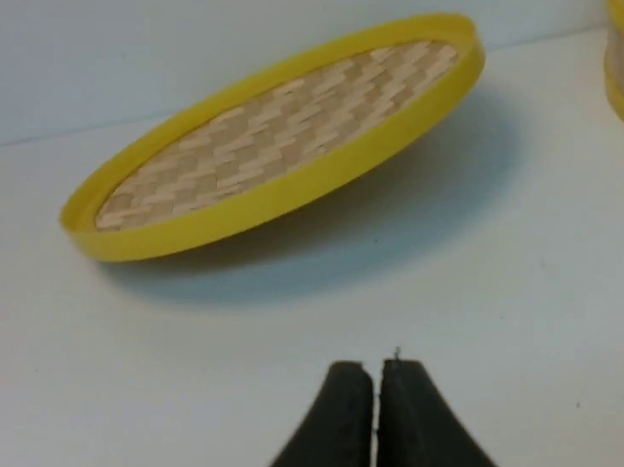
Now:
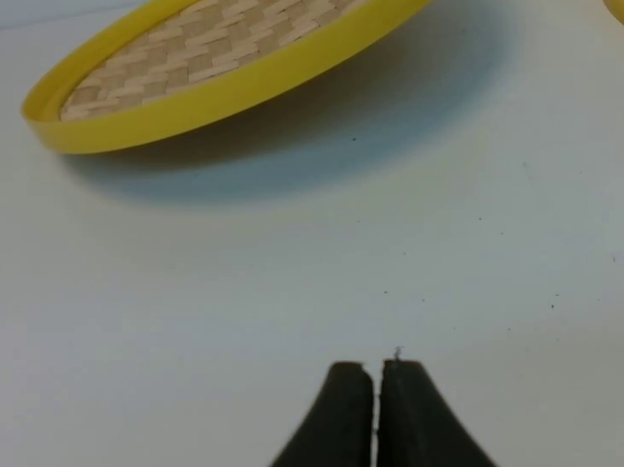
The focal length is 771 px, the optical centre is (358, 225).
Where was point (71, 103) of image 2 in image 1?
[106, 211]
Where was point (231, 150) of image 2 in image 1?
[258, 255]
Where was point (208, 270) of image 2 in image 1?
[237, 374]
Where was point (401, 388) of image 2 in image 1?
on the gripper
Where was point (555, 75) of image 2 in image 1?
[569, 178]
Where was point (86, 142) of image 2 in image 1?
[121, 251]
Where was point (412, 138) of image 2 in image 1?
[432, 240]
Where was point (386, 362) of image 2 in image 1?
on the gripper
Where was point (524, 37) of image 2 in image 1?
[537, 141]
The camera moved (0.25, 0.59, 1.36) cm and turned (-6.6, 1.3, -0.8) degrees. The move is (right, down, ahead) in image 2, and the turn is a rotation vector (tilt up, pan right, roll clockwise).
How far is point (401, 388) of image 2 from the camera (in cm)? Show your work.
In image 1: it moves with the camera, so can't triangulate
Depth ≈ 10.3 cm
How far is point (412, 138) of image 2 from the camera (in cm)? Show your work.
In image 1: (432, 240)
Lens distortion: small
Without the rotation = (432, 240) rotated by (6.6, -1.3, 0.8) degrees = (415, 152)
Disparity in y = 152 - 138 = 14 px
Pixels from centre = 152 - 225 = -73 px
Depth = (focal length · move down - pixels from centre · move ahead) / disparity = (771 · 0.59 - (-73) · 1.36) / 14 = (454.89 - (-99.28)) / 14 = 554.17 / 14 = 39.6 cm
